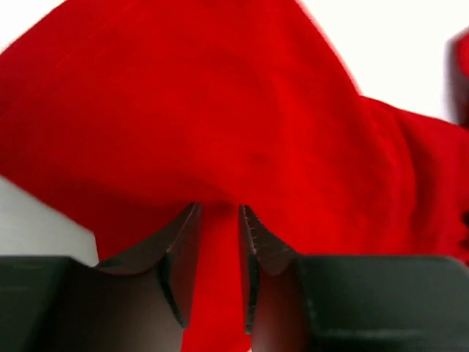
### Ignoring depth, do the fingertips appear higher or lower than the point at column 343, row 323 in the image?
Higher.

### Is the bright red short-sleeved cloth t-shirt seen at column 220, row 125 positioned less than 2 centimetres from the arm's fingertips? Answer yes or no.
No.

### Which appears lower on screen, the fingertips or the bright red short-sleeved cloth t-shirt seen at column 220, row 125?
The fingertips.

